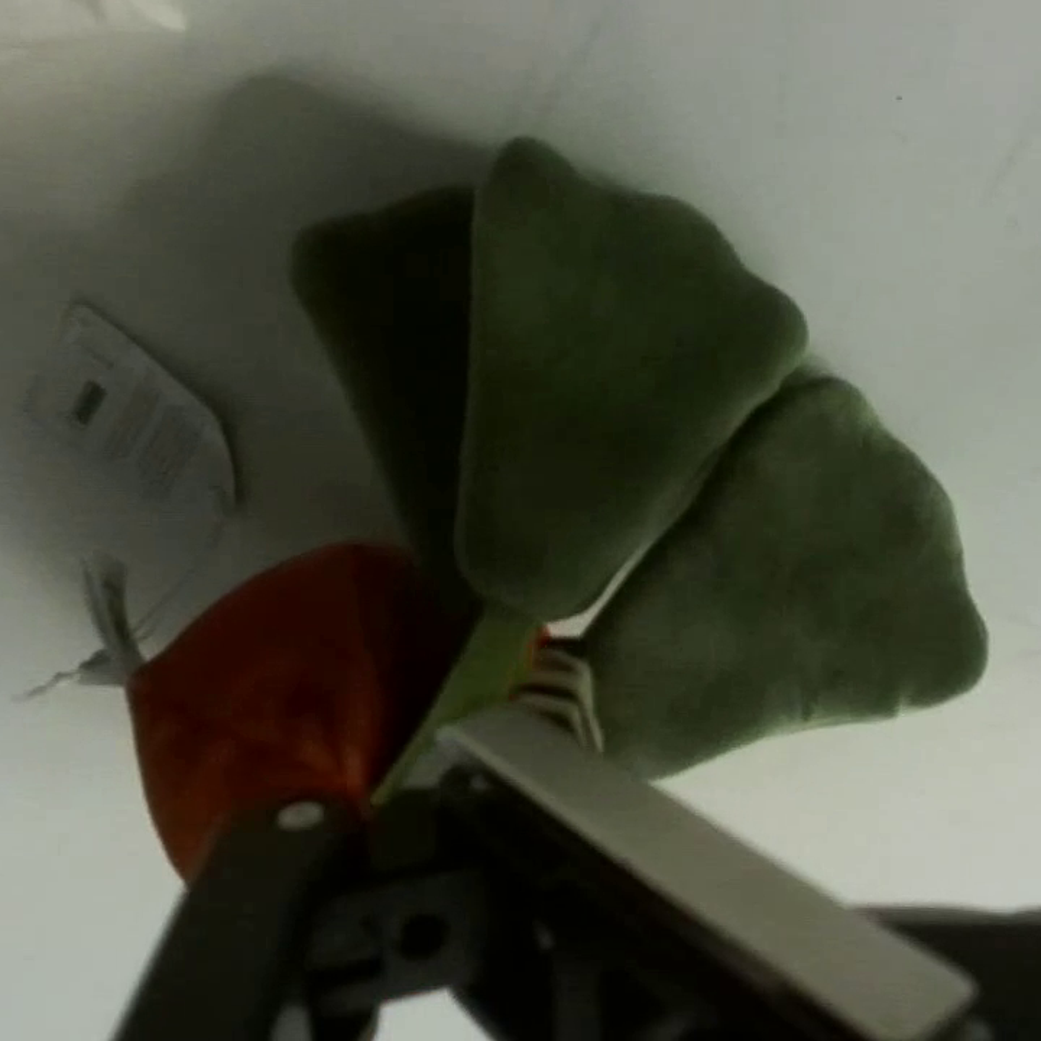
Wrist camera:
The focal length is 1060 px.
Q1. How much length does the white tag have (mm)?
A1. 53 millimeters or so.

